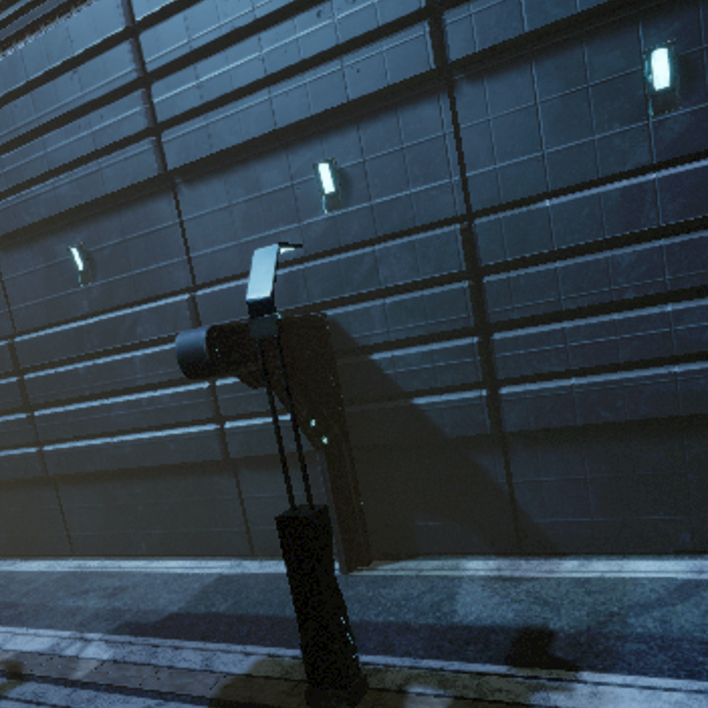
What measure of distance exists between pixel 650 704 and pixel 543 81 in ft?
28.9

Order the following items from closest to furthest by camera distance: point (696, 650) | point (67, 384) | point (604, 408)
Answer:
1. point (696, 650)
2. point (604, 408)
3. point (67, 384)

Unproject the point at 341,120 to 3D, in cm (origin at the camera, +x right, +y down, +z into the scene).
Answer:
(-22, -403, 1204)

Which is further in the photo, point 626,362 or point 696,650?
point 626,362

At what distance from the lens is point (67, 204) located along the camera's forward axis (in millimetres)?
14958

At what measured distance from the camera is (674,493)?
33.2 ft

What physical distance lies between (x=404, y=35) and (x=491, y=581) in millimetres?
9046

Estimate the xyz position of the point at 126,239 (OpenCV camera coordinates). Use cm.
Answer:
(-501, -243, 1459)

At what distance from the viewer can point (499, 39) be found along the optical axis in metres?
10.5

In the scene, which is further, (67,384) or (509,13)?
(67,384)

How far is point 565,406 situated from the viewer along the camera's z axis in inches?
415

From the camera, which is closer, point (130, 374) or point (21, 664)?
point (21, 664)

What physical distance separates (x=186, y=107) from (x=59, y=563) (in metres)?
11.6

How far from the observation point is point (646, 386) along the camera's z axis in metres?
9.99

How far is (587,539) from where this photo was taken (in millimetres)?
10772

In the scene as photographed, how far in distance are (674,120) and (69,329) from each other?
12.9m

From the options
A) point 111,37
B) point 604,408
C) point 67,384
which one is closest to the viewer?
point 604,408

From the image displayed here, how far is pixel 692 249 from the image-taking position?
9583 mm

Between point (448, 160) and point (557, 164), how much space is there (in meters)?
1.77

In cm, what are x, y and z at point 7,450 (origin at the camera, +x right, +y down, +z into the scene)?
(-939, 269, 1719)

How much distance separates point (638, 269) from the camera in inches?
390

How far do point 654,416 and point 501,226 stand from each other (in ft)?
12.6

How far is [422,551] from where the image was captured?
39.9ft
